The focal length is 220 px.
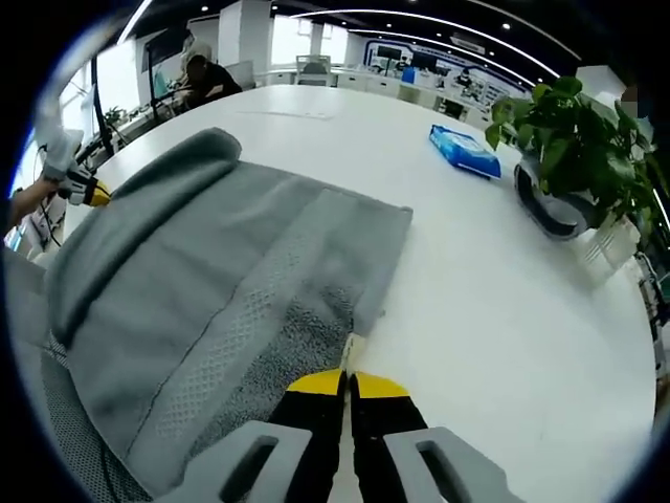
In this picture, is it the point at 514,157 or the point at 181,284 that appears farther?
the point at 514,157

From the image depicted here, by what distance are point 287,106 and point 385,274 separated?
60.1 cm

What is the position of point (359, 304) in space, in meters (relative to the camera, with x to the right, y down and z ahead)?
(0.009, 0.024, 0.141)

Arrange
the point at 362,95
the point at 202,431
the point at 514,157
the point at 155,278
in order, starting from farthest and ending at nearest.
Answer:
the point at 362,95 > the point at 514,157 > the point at 155,278 > the point at 202,431

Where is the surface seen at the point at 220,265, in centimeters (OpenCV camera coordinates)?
(-9.3, -0.1, 14.6)

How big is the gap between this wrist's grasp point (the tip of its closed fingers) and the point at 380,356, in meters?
0.01

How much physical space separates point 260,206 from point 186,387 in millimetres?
162

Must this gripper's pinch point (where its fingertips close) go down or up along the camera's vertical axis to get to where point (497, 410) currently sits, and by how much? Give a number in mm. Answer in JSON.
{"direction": "down", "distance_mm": 46}

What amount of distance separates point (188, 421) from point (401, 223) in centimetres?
22.4

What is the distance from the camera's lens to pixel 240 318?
12.4 centimetres

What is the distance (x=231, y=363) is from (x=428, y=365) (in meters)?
0.12

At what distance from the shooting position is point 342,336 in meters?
0.13

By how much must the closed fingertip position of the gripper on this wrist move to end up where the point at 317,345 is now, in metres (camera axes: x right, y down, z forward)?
(-0.027, -0.010, -0.007)

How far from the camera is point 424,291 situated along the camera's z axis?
6.29 inches

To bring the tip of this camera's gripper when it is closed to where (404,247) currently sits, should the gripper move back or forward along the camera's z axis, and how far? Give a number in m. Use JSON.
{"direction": "forward", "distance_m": 0.057}

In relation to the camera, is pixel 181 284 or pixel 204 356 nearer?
pixel 204 356

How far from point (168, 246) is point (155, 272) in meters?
0.03

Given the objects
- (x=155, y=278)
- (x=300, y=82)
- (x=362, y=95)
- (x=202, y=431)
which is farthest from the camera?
(x=300, y=82)

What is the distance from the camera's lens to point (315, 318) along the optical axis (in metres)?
0.13

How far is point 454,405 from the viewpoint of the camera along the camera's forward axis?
10.8 cm

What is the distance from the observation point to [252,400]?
9.6 cm

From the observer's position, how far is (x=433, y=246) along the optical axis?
0.19 metres

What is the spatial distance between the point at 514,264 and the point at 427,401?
0.18 m

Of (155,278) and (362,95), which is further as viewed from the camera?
(362,95)

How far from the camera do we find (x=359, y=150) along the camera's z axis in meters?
0.31

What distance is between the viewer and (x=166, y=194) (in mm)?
180

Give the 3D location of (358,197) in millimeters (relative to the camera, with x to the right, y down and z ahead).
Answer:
(14, -68, 211)
